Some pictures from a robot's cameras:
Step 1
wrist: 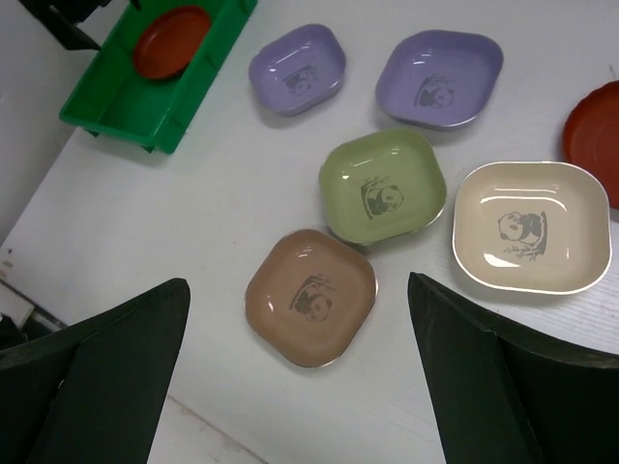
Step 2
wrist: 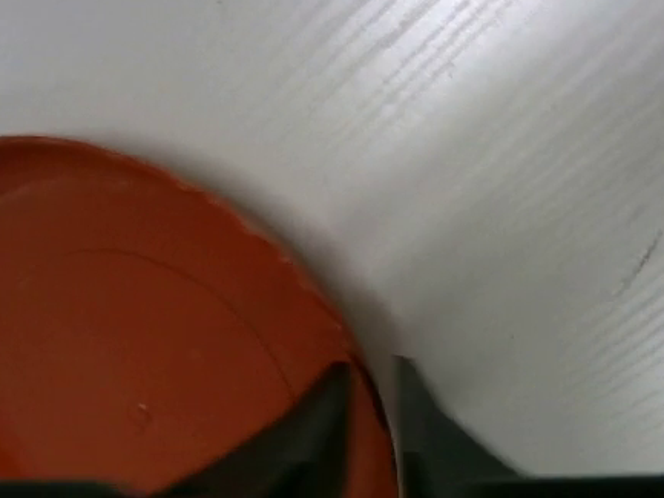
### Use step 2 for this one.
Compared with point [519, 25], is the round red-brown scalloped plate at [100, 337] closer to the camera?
no

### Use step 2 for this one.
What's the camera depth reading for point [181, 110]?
0.158 m

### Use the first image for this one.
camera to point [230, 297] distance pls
0.507 m

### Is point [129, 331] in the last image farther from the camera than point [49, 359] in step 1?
yes

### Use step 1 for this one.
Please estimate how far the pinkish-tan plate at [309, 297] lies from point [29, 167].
0.634 m

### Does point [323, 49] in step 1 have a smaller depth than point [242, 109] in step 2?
no

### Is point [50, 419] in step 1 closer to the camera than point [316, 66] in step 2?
yes

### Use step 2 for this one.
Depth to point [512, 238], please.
0.142 m

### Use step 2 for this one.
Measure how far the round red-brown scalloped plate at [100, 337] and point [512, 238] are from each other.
0.115 m

